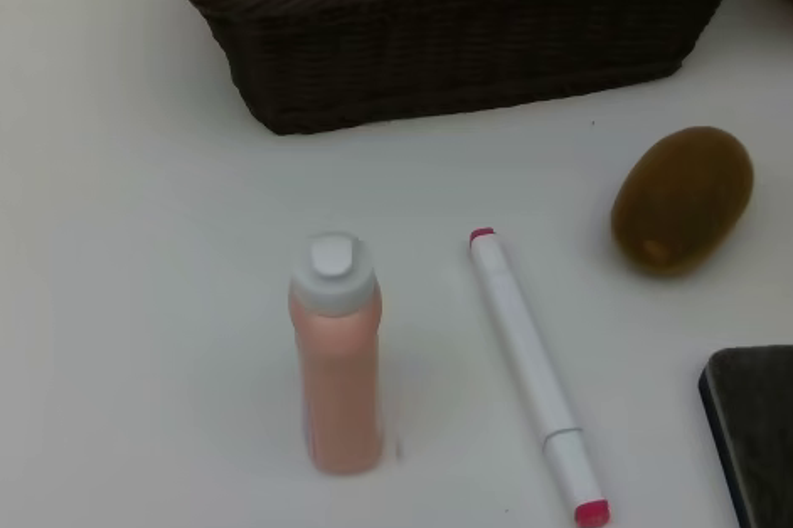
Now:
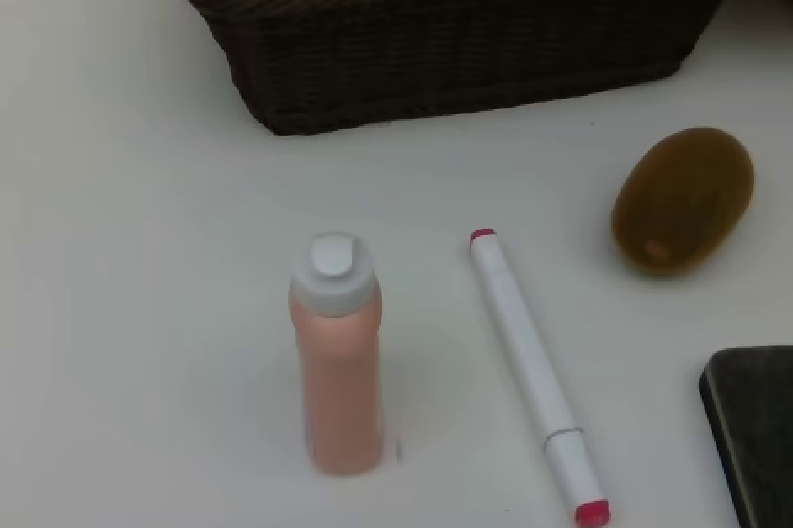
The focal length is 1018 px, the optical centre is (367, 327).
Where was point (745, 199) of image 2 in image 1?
[744, 199]
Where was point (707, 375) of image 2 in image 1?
[707, 375]
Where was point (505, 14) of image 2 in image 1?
[505, 13]
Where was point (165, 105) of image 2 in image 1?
[165, 104]
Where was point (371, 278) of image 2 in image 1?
[370, 278]
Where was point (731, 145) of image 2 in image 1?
[731, 144]
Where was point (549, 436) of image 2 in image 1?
[549, 436]
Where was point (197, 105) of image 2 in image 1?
[197, 104]
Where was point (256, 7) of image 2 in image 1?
[256, 7]
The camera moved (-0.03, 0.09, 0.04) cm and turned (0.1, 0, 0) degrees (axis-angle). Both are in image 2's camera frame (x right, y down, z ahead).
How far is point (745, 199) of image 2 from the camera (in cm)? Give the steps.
Match in image 1: (744, 199)
Lens distortion: small
Without the rotation = (744, 199) rotated by (-0.1, 0, 0) degrees = (744, 201)
Disparity in y = 201 − 199 = 2 px, too small to triangulate
Depth ≈ 47.1 cm
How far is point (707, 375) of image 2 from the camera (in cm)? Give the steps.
Match in image 1: (707, 375)
Lens distortion: small
Without the rotation = (707, 375) rotated by (-0.1, 0, 0) degrees = (707, 377)
Disparity in y = 377 − 375 = 2 px, too small to triangulate
Depth ≈ 44.3 cm
